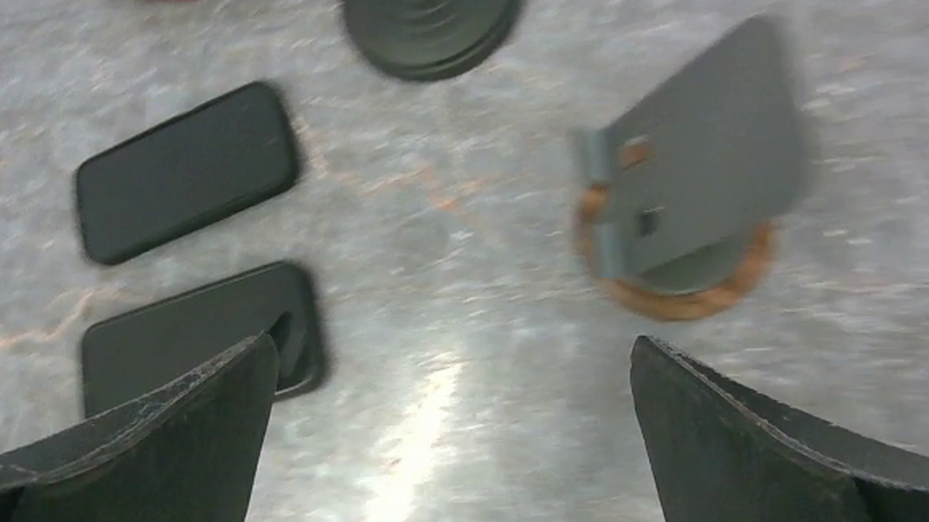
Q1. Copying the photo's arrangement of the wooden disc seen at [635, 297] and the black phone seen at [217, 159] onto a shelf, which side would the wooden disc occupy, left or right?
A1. right

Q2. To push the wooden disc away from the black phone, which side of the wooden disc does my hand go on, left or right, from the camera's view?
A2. left

